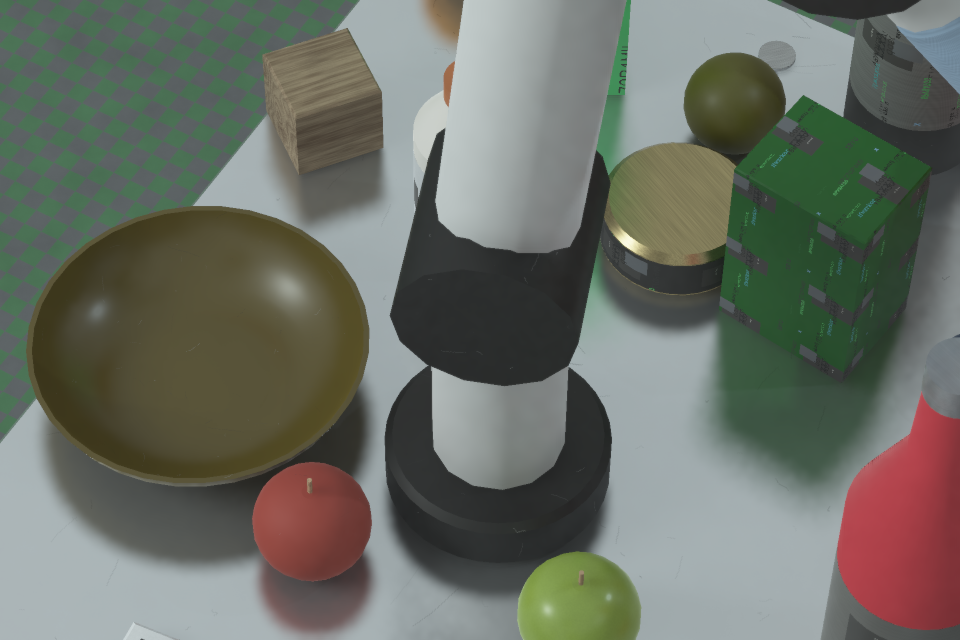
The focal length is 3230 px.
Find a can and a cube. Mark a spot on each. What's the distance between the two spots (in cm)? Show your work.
Can: pixel (669, 217), depth ≈ 173.9 cm
Cube: pixel (323, 101), depth ≈ 176.5 cm
Offset across the image ≈ 19.8 cm
Depth offset = 176.5 − 173.9 = 2.6 cm
Total distance = √(offset across the image² + depth offset²) = √(19.8² + 2.6²) = 20.0 cm
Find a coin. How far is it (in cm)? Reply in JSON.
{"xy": [777, 55], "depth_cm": 185.2}
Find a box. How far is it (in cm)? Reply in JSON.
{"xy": [822, 237], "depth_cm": 163.9}
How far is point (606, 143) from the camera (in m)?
1.815
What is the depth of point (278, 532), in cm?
160.6
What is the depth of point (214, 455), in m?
1.683
